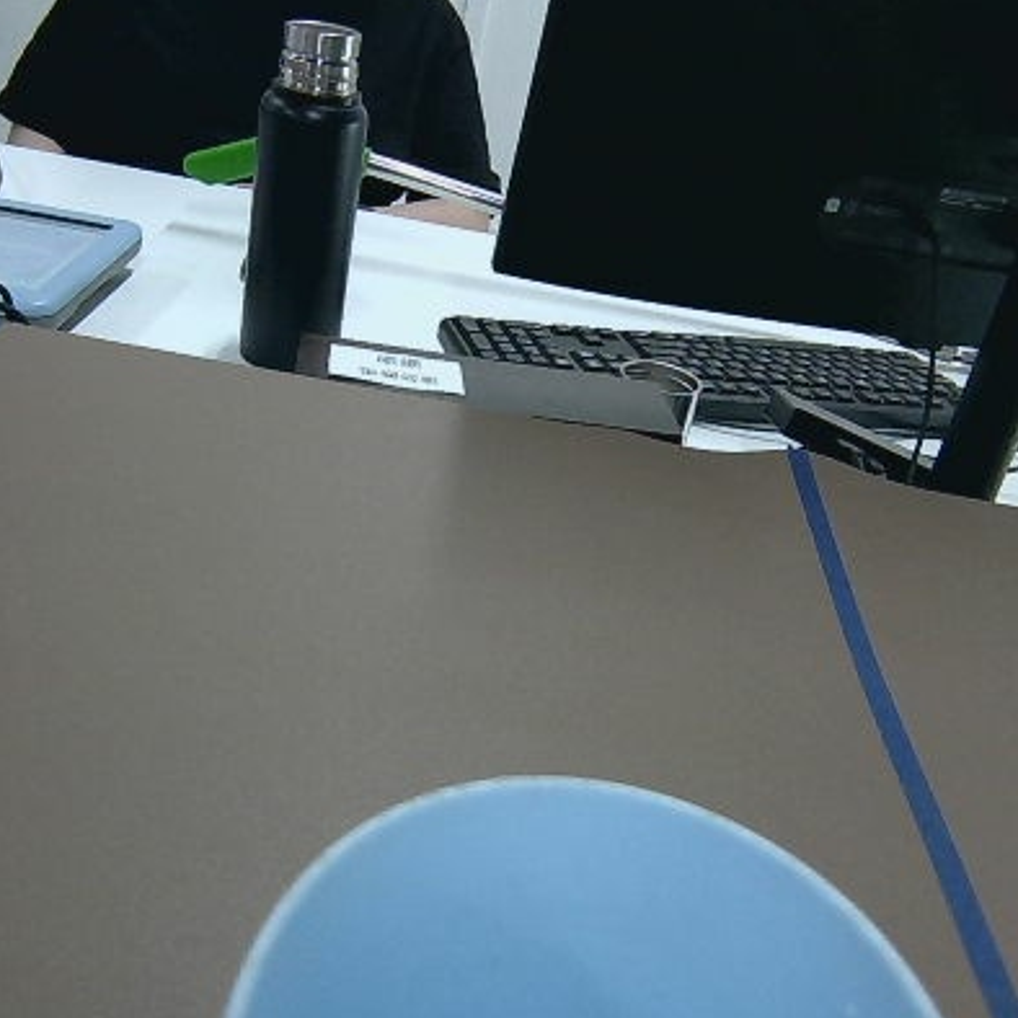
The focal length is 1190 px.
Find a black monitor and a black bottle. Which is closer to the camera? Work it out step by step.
Black monitor: at (833, 120), depth ≈ 63.2 cm
Black bottle: at (303, 200), depth ≈ 78.0 cm
Depths: 63.2 < 78.0
Answer: black monitor
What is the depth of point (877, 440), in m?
0.759
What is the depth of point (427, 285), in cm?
104.1
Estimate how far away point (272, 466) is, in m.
0.503
